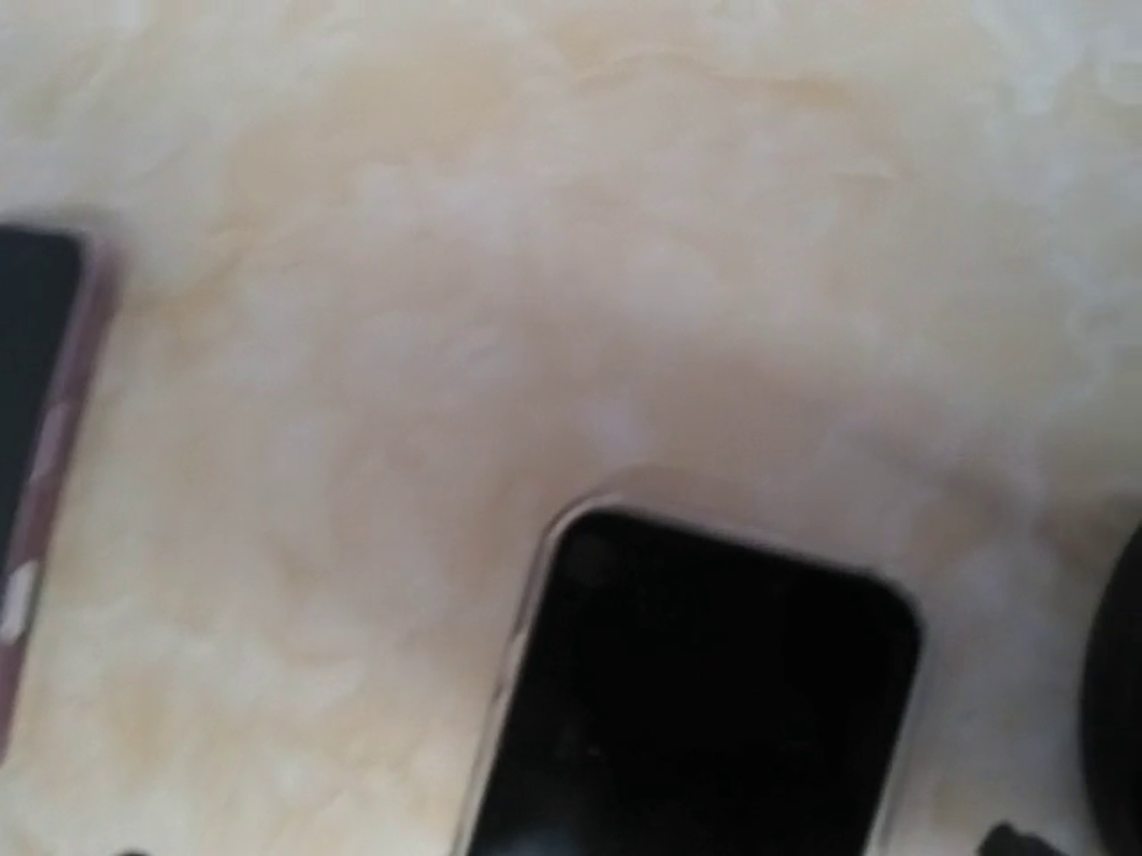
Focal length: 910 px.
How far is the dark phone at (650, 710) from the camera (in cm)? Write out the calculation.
True size ≈ 6.9 cm
Endpoints: (518, 675), (887, 774)
Size in pixels = sqrt((887 - 518)^2 + (774 - 675)^2) = 382 px
Distance from the camera = focal length * true size / size in pixels = 910 * 6.9 / 382 = 16.4 cm
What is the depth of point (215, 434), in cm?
20.9
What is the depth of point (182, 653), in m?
0.20
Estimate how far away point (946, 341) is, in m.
0.17
